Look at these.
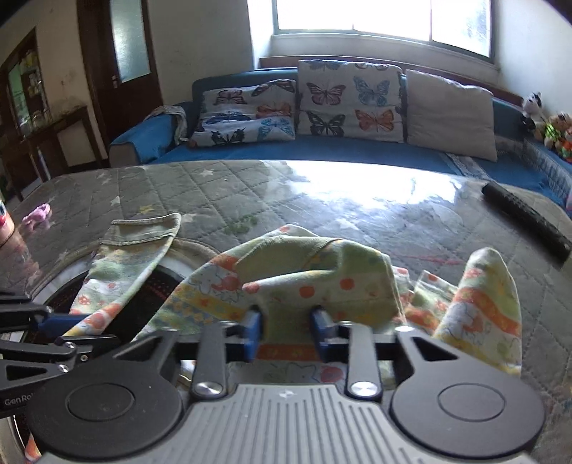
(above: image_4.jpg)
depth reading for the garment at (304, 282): 13cm
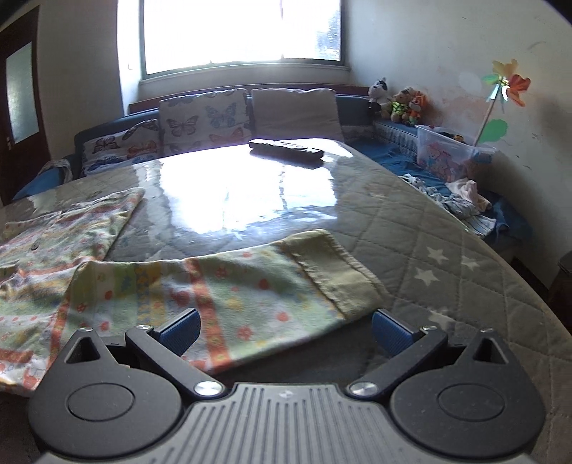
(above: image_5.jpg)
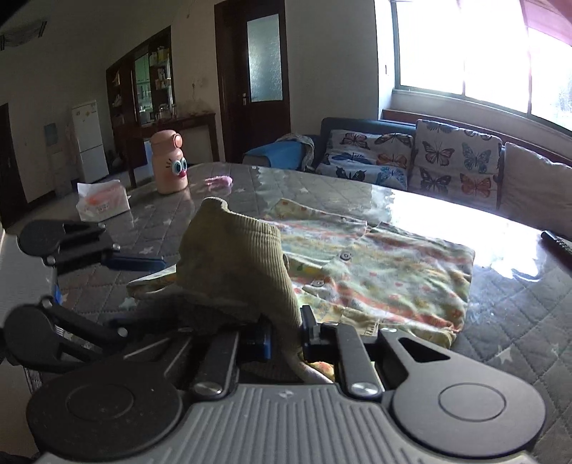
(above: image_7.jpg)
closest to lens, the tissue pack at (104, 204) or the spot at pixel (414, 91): the tissue pack at (104, 204)
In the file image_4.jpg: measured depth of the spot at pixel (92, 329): 15cm
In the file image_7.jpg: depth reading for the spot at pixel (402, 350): 7cm
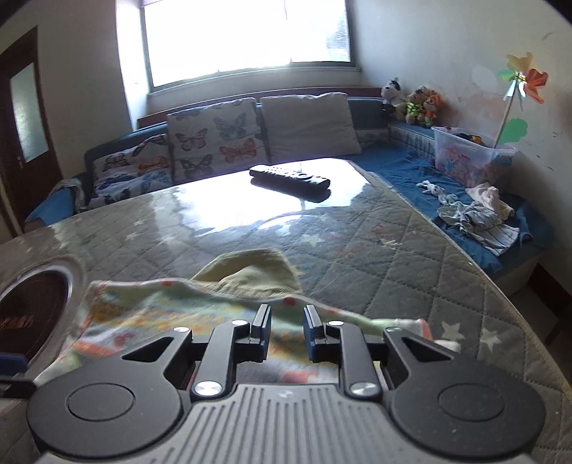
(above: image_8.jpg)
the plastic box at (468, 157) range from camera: 98cm
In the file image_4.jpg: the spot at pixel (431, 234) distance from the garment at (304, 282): 17cm
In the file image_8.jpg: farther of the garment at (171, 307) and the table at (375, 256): the table
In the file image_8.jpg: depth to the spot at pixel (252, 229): 33cm
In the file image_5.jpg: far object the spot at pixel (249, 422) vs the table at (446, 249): the table at (446, 249)
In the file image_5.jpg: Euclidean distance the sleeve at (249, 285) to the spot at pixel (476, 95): 162cm
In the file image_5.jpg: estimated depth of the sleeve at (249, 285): 20cm
